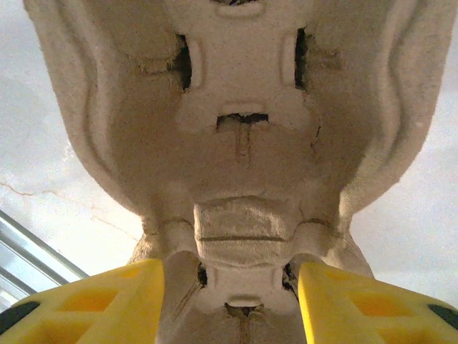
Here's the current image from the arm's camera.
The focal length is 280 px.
From the jaws, how far left or right is the carrier at 243,143? A rough figure will do.
-> Right by 5 millimeters
tcp to the carrier at 243,143 along the approach axis, how far
Options: 34 millimeters | 52 millimeters
-> 34 millimeters
